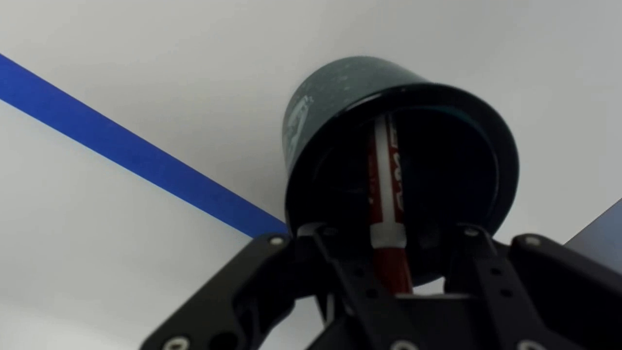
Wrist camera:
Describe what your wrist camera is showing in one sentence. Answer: A black gripper is at a dark cup with a red and white marker in its opening, on a white surface with a strip of blue tape.
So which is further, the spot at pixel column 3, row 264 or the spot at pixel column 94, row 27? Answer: The farther one is the spot at pixel column 3, row 264.
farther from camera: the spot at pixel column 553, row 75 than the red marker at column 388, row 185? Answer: yes
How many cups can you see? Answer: Just one
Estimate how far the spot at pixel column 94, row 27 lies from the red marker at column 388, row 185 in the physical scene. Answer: It's about 17 cm.
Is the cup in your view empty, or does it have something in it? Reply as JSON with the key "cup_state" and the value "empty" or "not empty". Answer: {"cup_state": "not empty"}
